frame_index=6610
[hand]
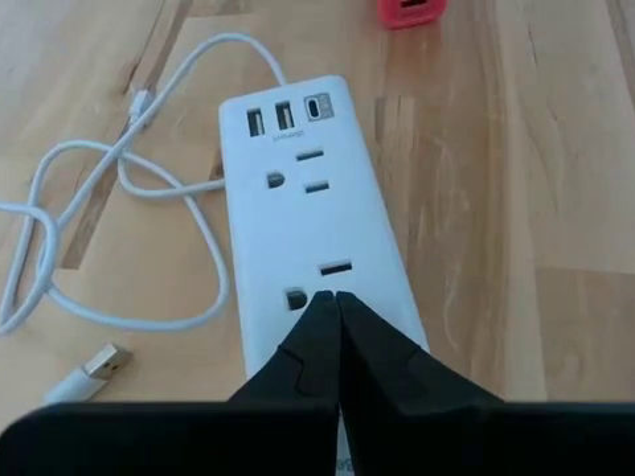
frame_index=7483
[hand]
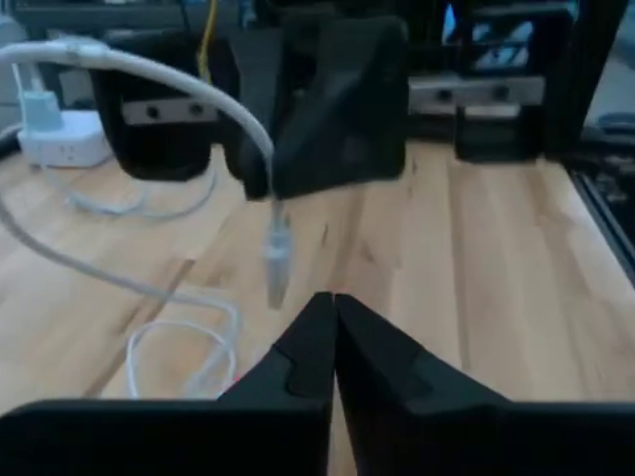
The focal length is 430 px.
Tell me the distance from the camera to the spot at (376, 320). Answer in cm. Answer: 8.9
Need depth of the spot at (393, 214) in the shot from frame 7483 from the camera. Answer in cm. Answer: 44.0
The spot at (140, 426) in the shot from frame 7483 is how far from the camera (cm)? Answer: 3.4
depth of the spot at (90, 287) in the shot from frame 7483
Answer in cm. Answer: 34.4
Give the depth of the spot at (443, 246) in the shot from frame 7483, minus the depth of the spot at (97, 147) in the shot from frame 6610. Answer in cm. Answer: 19.4
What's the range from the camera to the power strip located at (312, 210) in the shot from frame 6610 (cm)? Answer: 12.1
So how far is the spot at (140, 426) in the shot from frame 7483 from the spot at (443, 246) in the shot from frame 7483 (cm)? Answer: 38.3
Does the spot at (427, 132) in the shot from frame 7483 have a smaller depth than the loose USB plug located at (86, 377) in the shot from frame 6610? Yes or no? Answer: no
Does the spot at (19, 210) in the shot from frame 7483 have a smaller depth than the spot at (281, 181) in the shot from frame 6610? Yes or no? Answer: no
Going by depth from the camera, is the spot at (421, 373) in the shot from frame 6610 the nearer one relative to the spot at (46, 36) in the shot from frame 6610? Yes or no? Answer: yes
